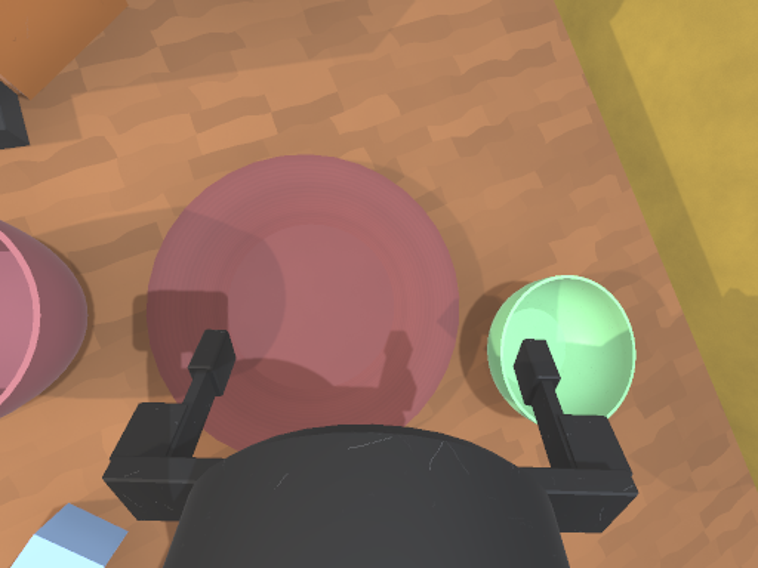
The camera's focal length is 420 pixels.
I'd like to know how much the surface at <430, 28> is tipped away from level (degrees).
0
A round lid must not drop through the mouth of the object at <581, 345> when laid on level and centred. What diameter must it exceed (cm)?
8.1
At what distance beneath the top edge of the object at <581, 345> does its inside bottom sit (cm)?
3.5
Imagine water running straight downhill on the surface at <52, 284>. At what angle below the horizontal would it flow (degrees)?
88
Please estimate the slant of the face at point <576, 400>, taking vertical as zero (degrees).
27
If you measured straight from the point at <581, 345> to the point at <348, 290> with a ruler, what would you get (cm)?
15.0
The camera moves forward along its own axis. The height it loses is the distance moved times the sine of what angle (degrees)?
76
